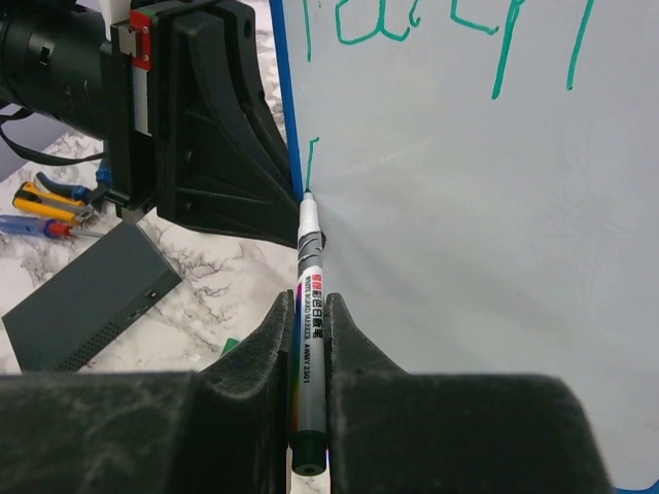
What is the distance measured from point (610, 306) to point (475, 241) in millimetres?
60

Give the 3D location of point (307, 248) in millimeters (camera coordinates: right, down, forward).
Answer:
(-10, -1, 160)

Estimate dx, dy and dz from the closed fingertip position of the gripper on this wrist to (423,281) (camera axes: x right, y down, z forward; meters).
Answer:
(0.052, -0.004, 0.055)

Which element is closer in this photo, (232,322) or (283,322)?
(283,322)

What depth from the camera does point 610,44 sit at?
0.12m

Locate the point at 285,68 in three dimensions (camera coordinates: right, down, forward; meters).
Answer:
(-0.020, -0.077, 0.170)

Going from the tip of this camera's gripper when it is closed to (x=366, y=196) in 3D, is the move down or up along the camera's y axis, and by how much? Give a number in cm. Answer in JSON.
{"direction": "up", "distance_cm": 4.5}

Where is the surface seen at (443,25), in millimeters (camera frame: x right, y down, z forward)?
(37, -76, 135)

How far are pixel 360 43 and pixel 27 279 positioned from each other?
19.10 inches

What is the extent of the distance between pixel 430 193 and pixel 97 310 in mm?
345

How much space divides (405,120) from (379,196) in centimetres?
3.8

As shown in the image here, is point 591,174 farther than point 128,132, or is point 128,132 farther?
point 128,132

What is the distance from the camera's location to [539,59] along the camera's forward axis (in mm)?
128

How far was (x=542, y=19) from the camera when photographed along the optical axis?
4.79 inches

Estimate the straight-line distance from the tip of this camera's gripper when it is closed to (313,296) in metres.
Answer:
0.01

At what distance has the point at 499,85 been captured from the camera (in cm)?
13.7

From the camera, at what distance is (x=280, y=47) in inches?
6.50

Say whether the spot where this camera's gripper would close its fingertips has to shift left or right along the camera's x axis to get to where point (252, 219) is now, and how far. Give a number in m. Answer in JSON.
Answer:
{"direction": "left", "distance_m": 0.036}

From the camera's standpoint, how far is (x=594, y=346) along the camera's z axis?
179mm

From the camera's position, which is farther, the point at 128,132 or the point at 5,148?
the point at 5,148

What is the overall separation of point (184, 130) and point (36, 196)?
1.510ft

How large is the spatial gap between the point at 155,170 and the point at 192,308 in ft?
0.73

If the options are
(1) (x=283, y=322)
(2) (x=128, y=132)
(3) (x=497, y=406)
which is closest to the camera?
(3) (x=497, y=406)

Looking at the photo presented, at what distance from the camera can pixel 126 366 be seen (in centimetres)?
36.9

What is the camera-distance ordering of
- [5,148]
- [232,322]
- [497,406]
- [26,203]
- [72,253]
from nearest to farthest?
[497,406], [232,322], [72,253], [26,203], [5,148]

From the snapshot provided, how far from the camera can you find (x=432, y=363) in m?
0.24

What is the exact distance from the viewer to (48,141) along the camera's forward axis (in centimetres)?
60.1
